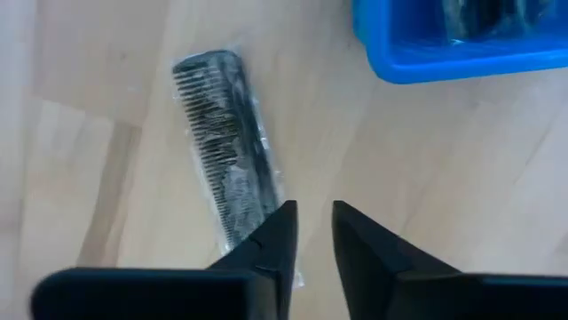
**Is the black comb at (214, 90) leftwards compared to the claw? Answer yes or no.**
Yes.

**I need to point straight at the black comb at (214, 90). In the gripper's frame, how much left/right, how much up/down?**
4.2 cm left / 4.2 cm up.

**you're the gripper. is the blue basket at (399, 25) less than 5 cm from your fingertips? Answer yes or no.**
No.

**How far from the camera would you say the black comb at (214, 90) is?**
12.7 cm.

